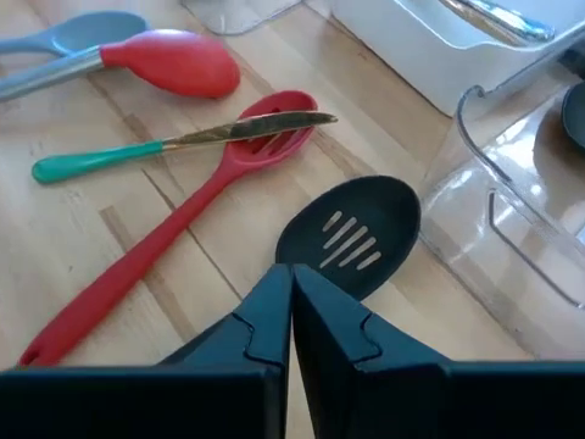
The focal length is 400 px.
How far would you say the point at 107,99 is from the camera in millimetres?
319

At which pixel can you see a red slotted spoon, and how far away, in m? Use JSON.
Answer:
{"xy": [177, 220], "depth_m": 0.264}

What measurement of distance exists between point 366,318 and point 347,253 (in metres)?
0.198

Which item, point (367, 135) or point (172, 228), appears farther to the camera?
point (367, 135)

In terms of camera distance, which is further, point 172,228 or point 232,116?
point 232,116

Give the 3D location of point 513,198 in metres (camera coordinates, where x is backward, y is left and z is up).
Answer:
(-0.193, -0.103, 0.010)

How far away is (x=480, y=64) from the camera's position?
0.936ft

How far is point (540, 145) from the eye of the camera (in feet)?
1.096

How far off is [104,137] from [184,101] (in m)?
0.071

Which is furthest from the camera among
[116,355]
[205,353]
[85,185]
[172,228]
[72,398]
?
[85,185]

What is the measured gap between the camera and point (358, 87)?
0.347 metres

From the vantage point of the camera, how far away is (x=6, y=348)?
230 mm

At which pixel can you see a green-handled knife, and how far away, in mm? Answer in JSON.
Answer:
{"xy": [166, 146], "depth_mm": 291}

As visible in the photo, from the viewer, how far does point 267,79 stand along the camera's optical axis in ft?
1.123

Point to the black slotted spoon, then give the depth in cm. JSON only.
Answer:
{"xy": [351, 233], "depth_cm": 27.5}

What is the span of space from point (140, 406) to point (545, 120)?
0.397m

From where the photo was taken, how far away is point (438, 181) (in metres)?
0.310

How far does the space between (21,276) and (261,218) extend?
16.6cm

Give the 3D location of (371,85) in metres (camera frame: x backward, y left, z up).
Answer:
(-0.349, -0.067, 0.115)

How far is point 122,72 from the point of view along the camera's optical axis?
1.093 feet
